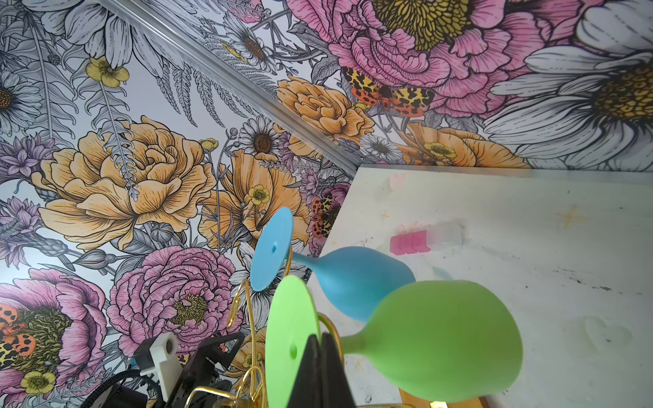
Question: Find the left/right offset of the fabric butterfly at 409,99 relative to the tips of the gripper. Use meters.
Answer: 0.145 to the right

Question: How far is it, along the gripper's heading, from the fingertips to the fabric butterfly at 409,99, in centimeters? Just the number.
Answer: 36.0

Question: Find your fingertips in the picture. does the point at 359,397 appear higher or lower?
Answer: lower

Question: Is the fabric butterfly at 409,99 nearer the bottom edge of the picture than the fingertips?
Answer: no

